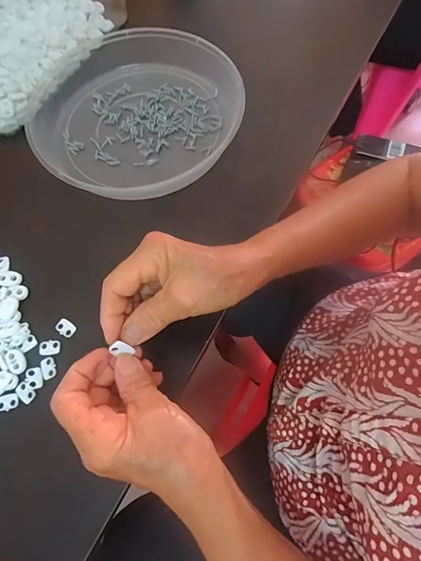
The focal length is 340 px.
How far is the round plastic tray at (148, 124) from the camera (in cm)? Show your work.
Edge pixels: (210, 44), (75, 187)
True size: about 22.9 cm
Size in the image = sqrt((210 - 75)^2 + (187 - 44)^2) = 197 px
Depth = focal length * true size / size in the image = 340 * 22.9 / 197 = 39.5 cm
